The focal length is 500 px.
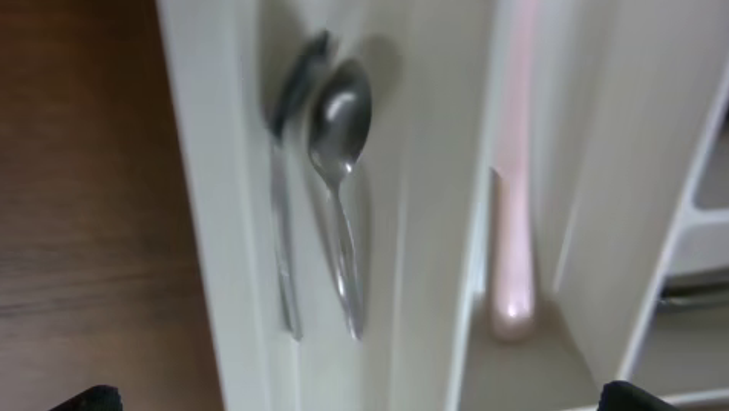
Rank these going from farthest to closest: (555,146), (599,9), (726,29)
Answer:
(555,146), (599,9), (726,29)

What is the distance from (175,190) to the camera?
198 millimetres

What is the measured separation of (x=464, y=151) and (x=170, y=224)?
0.399 ft

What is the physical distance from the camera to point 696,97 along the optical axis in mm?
169

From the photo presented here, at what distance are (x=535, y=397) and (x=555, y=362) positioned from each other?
0.89 inches

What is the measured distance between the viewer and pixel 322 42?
0.595 ft

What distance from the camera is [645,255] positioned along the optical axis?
19.5 centimetres

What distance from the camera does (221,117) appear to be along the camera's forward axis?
0.14m

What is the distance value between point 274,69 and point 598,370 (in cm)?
19.5

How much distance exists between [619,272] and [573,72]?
0.279 ft

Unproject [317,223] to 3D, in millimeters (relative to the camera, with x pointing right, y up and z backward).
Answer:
(-20, -8, -213)

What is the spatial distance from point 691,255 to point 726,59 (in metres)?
0.13

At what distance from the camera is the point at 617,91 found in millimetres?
196

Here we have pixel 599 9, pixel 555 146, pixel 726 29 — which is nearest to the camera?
pixel 726 29

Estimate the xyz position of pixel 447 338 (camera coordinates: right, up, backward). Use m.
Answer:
(0.033, -0.053, -0.195)

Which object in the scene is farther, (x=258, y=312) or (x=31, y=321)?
(x=31, y=321)

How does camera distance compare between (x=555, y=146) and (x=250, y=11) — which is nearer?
(x=250, y=11)

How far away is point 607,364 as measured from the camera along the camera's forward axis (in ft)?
0.73

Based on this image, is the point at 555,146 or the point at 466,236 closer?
the point at 466,236

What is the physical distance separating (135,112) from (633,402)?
17.8 centimetres

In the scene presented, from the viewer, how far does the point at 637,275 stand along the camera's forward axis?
0.20 meters

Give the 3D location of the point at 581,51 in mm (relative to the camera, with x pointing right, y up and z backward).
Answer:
(86, 61, -200)

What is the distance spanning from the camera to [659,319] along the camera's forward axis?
0.26m
